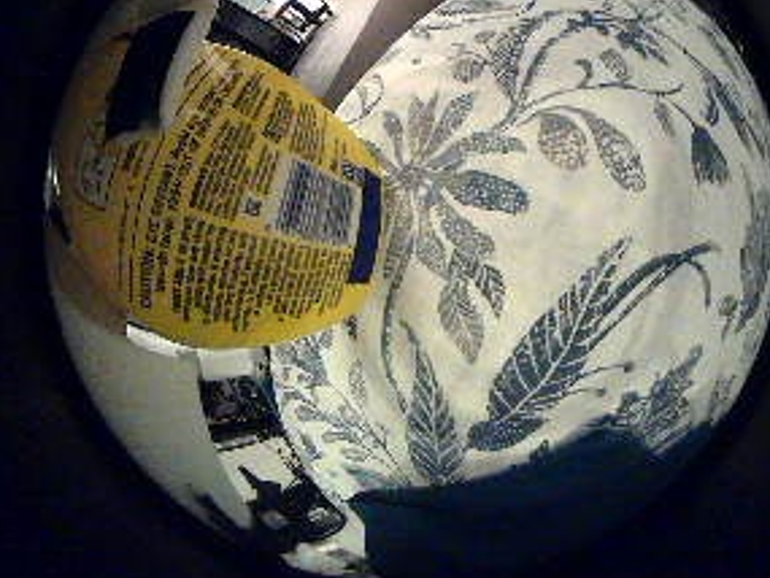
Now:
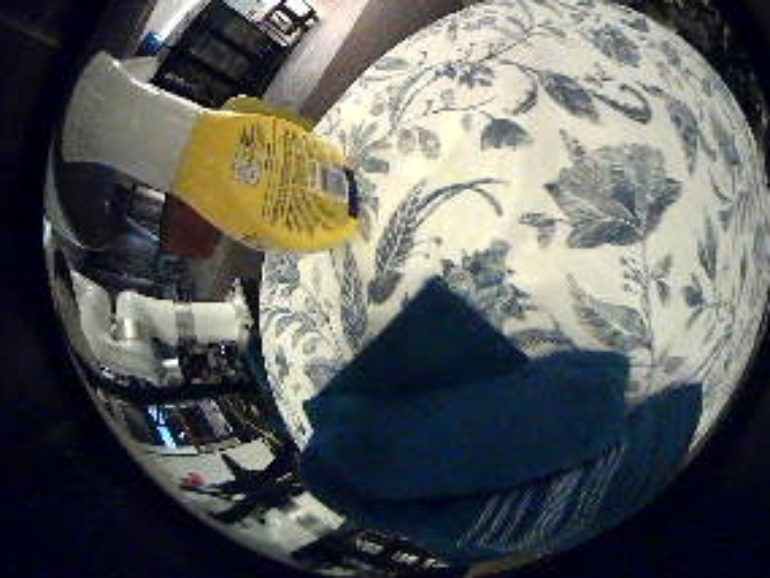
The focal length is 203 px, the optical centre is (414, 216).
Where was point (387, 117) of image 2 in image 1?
[495, 85]
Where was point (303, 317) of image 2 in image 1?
[340, 424]
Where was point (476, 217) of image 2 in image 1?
[685, 317]
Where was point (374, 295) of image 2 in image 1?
[479, 443]
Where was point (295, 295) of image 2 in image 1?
[323, 393]
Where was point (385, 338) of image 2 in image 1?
[489, 485]
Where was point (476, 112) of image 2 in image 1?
[669, 104]
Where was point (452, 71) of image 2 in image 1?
[599, 24]
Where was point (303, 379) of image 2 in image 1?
[343, 472]
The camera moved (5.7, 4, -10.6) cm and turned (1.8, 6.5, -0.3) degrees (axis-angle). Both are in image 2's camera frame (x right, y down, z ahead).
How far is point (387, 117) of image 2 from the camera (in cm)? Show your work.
In image 1: (495, 85)
Lens distortion: too large to triangulate
Depth ~ 19.4 cm
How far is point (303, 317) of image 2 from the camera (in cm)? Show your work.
In image 1: (340, 424)
Lens distortion: too large to triangulate
Depth ~ 19.2 cm
